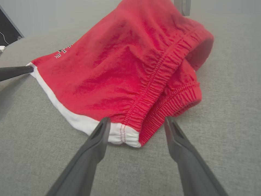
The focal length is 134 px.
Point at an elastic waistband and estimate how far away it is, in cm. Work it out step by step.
Location: (157, 82)
Endpoints: (122, 123), (203, 26)
Size in pixels = √((203 - 122)² + (123 - 26)²) = 126 px
Physical size ≈ 12.1 cm
Distance = focal length · physical size / size in pixels = 134 · 12.1 / 126 = 12.9 cm
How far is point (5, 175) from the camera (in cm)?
15.3
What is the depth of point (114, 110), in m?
0.136
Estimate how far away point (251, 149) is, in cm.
11.5
